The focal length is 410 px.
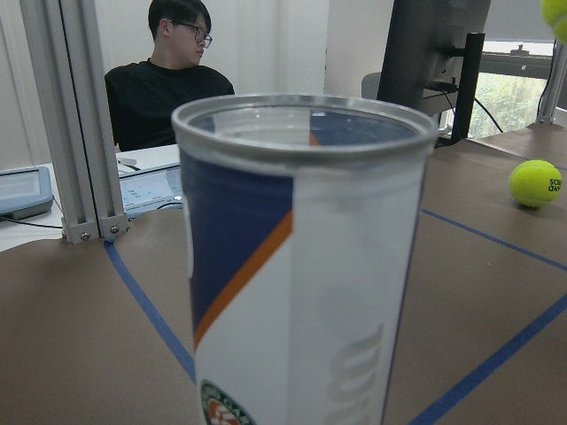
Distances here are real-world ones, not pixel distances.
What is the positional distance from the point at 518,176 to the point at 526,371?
1.193 feet

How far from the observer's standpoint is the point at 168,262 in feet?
1.454

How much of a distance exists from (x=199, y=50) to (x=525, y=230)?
4.115 ft

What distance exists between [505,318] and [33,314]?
1.380 feet

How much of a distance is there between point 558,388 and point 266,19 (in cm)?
237.7

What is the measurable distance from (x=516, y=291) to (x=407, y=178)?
0.383 metres

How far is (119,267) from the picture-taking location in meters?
0.432

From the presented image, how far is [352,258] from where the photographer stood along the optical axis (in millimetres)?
101

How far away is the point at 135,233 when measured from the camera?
0.500 m

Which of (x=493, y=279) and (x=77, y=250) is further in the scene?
(x=77, y=250)

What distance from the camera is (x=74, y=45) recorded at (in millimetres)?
400

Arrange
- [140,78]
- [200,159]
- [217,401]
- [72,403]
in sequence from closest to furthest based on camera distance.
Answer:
[200,159]
[217,401]
[72,403]
[140,78]

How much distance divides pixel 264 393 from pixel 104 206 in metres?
0.409

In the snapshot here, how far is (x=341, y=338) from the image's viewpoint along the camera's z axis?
11.1 centimetres

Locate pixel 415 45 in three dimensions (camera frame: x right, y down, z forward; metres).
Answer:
(0.291, -0.372, 0.905)

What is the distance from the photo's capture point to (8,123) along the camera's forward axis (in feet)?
6.609

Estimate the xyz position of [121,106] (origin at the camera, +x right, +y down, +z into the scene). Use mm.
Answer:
(-548, -364, 1392)

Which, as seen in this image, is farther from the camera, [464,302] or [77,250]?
[77,250]

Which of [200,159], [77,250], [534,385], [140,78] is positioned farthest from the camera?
[140,78]

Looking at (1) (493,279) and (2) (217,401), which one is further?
(1) (493,279)

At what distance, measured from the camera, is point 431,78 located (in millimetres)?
1013

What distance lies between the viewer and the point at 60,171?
433 millimetres

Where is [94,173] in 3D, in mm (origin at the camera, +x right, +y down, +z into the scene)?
(-208, -45, 453)
